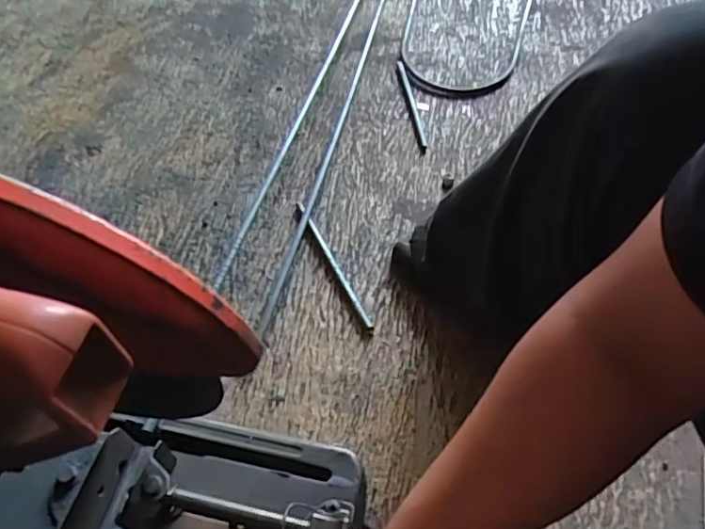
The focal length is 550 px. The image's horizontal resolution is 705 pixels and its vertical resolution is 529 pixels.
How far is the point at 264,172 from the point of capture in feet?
2.981

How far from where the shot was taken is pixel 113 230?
0.276 meters

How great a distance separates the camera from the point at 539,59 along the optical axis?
1.096 meters

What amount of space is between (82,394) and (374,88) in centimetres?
93.6

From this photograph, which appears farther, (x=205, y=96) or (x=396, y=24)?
(x=396, y=24)

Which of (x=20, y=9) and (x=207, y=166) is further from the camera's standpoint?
(x=20, y=9)

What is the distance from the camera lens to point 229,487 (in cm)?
56.4

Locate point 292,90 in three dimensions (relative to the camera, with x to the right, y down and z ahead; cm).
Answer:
(-11.5, -33.0, 103.5)

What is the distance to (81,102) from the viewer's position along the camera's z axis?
1.028 m

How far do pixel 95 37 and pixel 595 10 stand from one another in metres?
1.083

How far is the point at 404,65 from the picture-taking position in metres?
1.053

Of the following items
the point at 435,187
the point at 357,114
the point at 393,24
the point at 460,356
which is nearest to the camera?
the point at 460,356

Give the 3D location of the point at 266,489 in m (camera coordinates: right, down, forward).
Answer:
(-0.088, 0.232, 0.559)

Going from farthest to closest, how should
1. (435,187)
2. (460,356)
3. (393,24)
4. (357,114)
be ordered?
(393,24)
(357,114)
(435,187)
(460,356)

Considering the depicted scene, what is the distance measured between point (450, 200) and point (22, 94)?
36.32 inches

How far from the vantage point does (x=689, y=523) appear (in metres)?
0.599

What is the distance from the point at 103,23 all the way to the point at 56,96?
0.261 m

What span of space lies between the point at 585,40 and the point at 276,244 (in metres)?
0.802

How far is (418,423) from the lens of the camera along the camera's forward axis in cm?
66.6

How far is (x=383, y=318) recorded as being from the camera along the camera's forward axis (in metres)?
0.751

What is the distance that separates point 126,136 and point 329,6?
556 mm

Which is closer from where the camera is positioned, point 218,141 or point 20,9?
point 218,141

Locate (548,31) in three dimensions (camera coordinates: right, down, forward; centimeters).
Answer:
(40.8, -48.6, 115.3)
